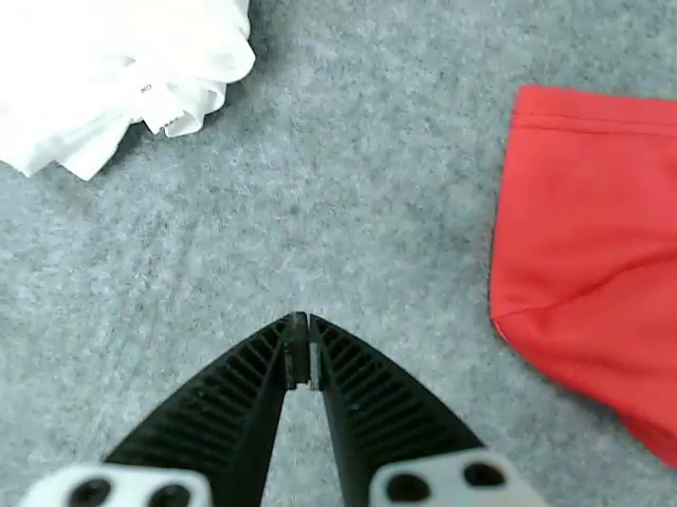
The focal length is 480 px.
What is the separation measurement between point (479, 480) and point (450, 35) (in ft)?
0.592

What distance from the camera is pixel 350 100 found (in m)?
0.203

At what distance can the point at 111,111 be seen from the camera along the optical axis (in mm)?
176

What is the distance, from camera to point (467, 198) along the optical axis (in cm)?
21.0

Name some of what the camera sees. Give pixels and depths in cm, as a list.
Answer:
- bunched white shirt [96, 74]: 17.4 cm

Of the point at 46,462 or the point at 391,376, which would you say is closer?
the point at 391,376

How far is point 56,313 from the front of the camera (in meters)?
0.204

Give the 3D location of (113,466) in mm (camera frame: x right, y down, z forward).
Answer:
(-34, 35, 77)

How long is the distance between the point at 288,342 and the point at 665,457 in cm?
21.5

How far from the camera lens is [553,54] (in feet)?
0.679

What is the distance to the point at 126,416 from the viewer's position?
0.210 metres

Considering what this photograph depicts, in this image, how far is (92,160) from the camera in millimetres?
187

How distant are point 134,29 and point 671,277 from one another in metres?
0.236

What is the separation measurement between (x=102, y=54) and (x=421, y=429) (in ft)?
0.546

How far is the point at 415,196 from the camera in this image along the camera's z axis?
0.684 feet

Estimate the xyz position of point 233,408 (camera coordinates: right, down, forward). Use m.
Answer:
(-0.018, 0.031, 0.093)

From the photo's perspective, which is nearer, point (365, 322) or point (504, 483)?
point (504, 483)

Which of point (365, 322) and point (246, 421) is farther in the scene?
point (365, 322)
